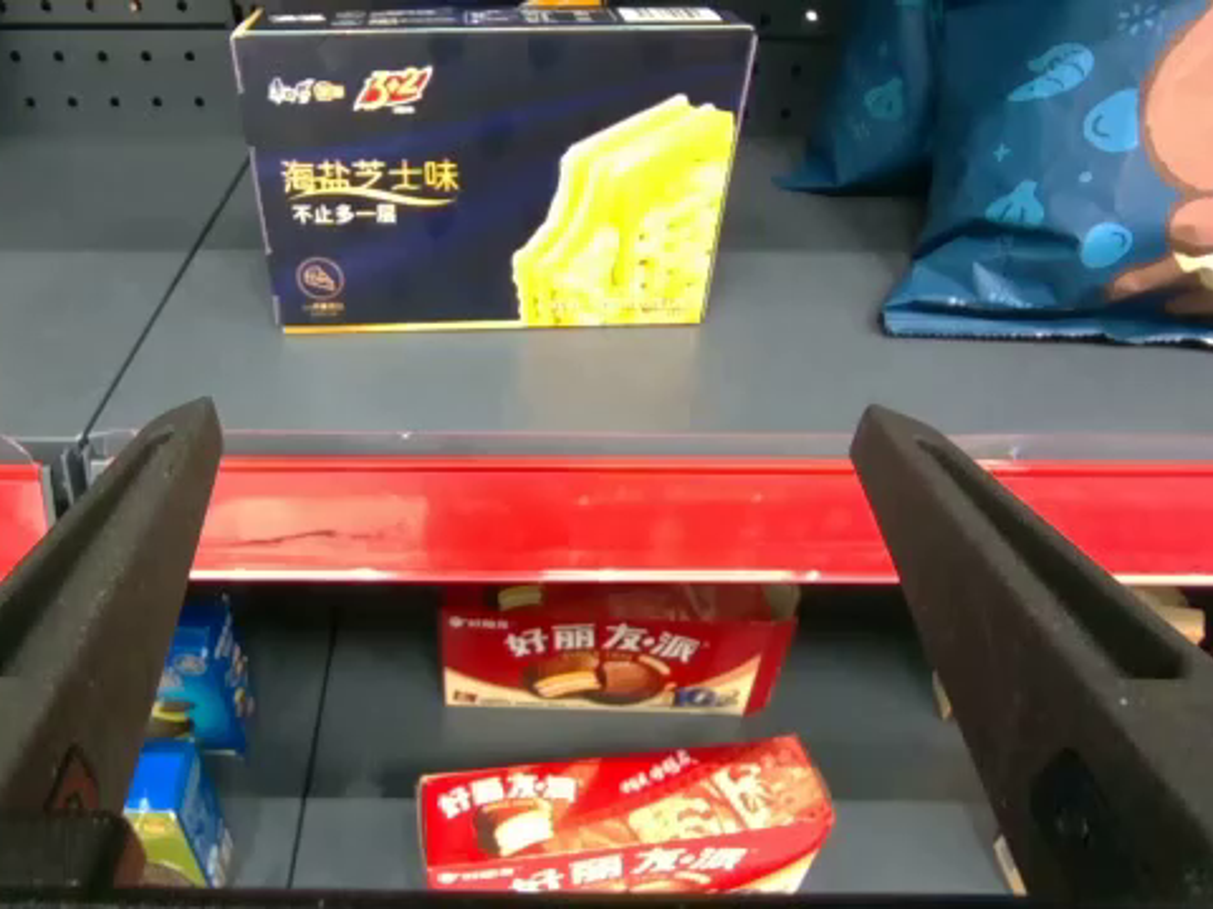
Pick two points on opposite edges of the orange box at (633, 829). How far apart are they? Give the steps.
Actual size ≈ 24.6 cm
Edge pixels: (422, 850), (832, 811)
Size in the image = sqrt((832 - 422)^2 + (850 - 811)^2) = 412 px
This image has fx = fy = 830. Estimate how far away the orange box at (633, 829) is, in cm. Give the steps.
Distance from the camera = focal length * actual size / size in the image = 830 * 24.6 / 412 = 49.6 cm
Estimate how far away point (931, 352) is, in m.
0.317
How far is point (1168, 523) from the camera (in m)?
0.273
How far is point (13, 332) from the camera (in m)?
0.330
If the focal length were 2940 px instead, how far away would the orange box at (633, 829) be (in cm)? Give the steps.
Distance from the camera = focal length * actual size / size in the image = 2940 * 24.6 / 412 = 175.5 cm
